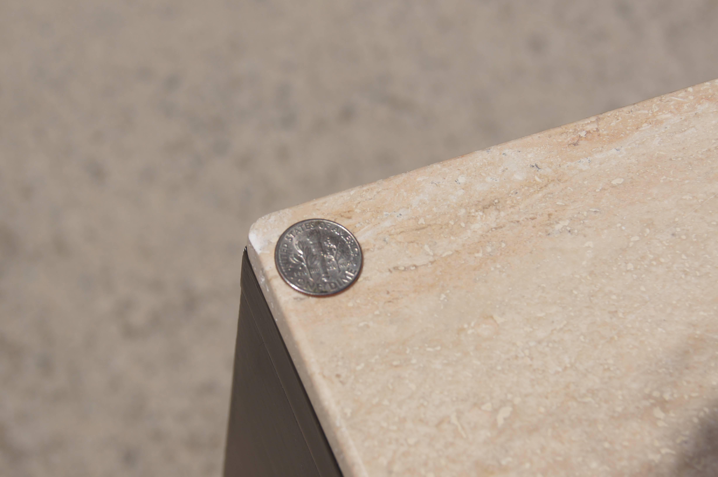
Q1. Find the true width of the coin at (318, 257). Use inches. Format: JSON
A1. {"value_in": 0.7}

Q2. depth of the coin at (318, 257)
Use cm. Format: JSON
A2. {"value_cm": 14.8}

